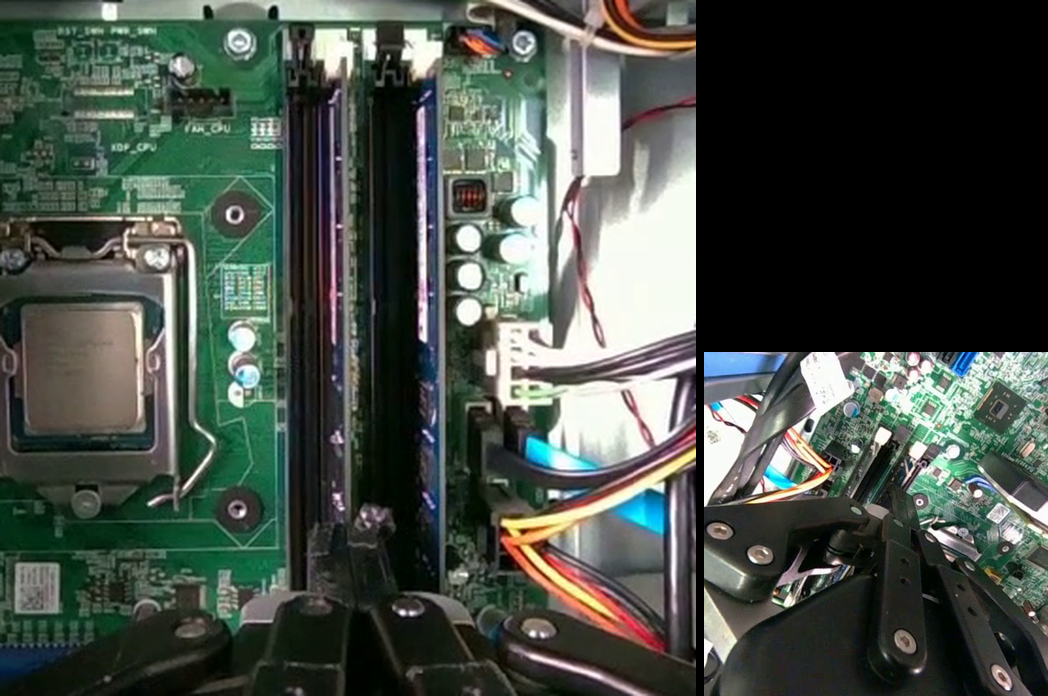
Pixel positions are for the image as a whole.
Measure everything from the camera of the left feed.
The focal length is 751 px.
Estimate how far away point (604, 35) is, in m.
0.180
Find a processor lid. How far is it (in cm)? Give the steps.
Pixel: (80, 369)
Edge pixels: (83, 304), (83, 434)
Apparent span = 434 - 304 = 130 px
Actual span ~ 3.2 cm
Depth = focal length * actual span / apparent span = 751 * 3.2 / 130 = 18.5 cm
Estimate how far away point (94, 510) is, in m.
0.187
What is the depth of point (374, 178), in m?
0.185
